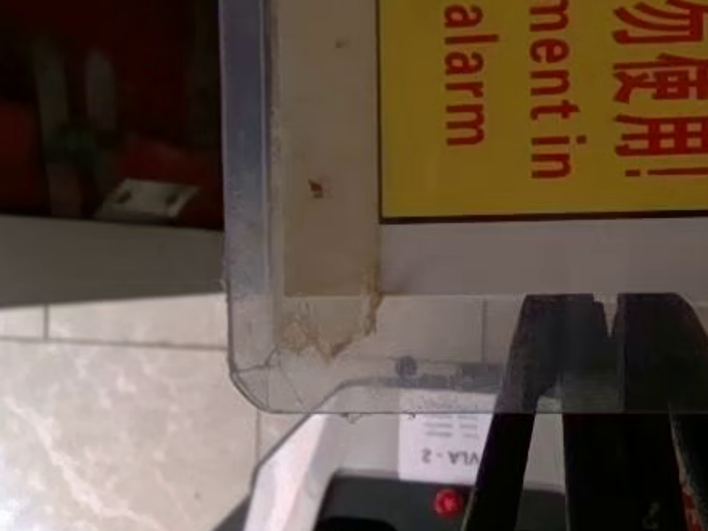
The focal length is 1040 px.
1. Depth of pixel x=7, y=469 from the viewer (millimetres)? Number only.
1519
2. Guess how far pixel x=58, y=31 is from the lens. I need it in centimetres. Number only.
28.2
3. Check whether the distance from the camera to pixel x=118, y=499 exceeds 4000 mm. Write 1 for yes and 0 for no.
0
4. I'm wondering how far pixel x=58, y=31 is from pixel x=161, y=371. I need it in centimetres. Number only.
119.7
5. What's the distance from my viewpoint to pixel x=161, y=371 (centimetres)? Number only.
144.9
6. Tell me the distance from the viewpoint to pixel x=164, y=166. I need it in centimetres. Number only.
30.1
